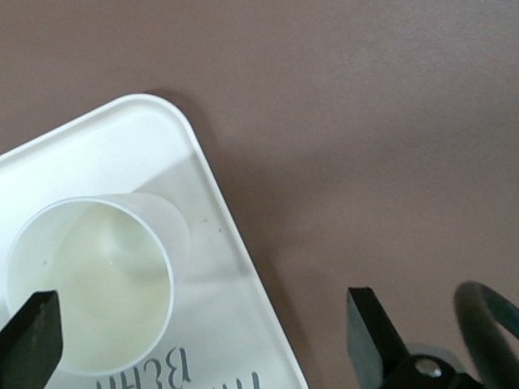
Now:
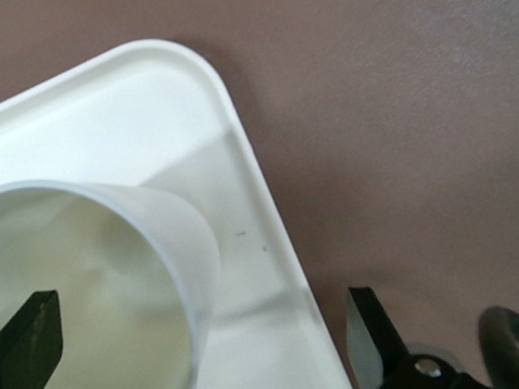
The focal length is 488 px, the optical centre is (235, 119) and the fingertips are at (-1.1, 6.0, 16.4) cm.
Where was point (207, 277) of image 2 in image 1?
[181, 253]
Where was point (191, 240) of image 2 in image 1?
[171, 227]
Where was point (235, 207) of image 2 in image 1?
[200, 203]
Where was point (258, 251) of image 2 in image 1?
[216, 232]
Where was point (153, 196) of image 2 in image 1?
[144, 198]
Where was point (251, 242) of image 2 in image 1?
[211, 226]
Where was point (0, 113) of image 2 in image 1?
[33, 146]
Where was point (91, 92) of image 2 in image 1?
[96, 129]
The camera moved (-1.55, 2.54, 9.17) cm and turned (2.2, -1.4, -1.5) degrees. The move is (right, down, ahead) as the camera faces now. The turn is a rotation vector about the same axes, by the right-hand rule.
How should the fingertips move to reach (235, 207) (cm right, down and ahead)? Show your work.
In image 1: (200, 203)
Lens distortion: small
With the camera's turn undone = (200, 203) rotated by (-2.2, 1.4, 1.5) degrees = (209, 221)
Parallax in x = 209 − 235 = -26 px
Pixels from centre = 209 − 235 = -26 px
Depth = (focal length × move right − pixels from centre × move ahead) ÷ parallax = (488 × (-1.55) − (-26) × 9.17) ÷ (-26) = (-756.4 − (-238.42)) ÷ (-26) = -517.98 ÷ (-26) = 19.9 cm
Right of the camera = (x − centre x) × depth ÷ focal length = (235 − 235) × 19.9 ÷ 488 = 0.0 cm
Down from the camera = (y − centre y) × depth ÷ focal length = (207 − 119) × 19.9 ÷ 488 = 3.6 cm
Offset = (right, down, depth) − fingertips = (0.0, 3.6, 19.9) − (-1.1, 6.0, 16.4) = (1.1, -2.4, 3.5) cm
Would the fingertips close on that exact spot? no
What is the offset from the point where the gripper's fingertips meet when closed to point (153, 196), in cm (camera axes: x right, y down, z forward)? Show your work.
In image 1: (144, 198)
Lens distortion: small
With the camera's turn undone = (144, 198) rotated by (-2.2, 1.4, 1.5) degrees = (153, 215)
Parallax in y = 215 − 196 = 19 px
Pixels from centre = 215 − 119 = 96 px
Depth = (focal length × move down − pixels from centre × move ahead) ÷ parallax = (488 × 2.54 − 96 × 9.17) ÷ 19 = (1239.52 − 880.32) ÷ 19 = 359.2 ÷ 19 = 18.9 cm
Right of the camera = (x − centre x) × depth ÷ focal length = (153 − 235) × 18.9 ÷ 488 = -3.2 cm
Down from the camera = (y − centre y) × depth ÷ focal length = (196 − 119) × 18.9 ÷ 488 = 3.0 cm
Offset = (right, down, depth) − fingertips = (-3.2, 3.0, 18.9) − (-1.1, 6.0, 16.4) = (-2.1, -3.0, 2.5) cm
Would the fingertips close on that exact spot? no
